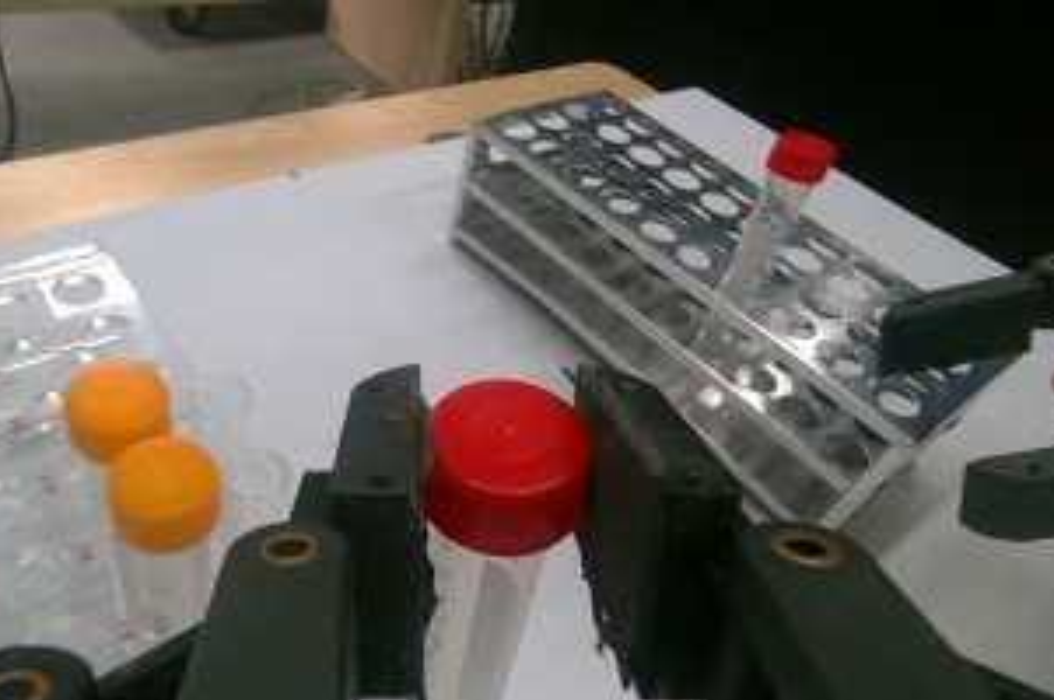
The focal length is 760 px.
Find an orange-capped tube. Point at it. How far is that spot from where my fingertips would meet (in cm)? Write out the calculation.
Where the fingertips would meet: at (484, 470), depth ≈ 11.4 cm
Orange-capped tube: at (166, 470), depth ≈ 14.5 cm
Ahead = object depth - fingertip depth = 14.5 - 11.4 = 3.1 cm
Right of the fingertips ≈ -5.8 cm
Down from the fingertips ≈ 0.2 cm
Straight-line distance = sqrt(ahead^2 + right^2 + down^2) = sqrt(3.1^2 + (-5.8)^2 + 0.2^2) = 6.6 cm
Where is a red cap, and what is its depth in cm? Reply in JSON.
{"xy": [509, 446], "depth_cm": 9.9}
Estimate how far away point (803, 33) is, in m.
1.034
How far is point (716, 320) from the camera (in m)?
0.318
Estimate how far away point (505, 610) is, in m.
0.112
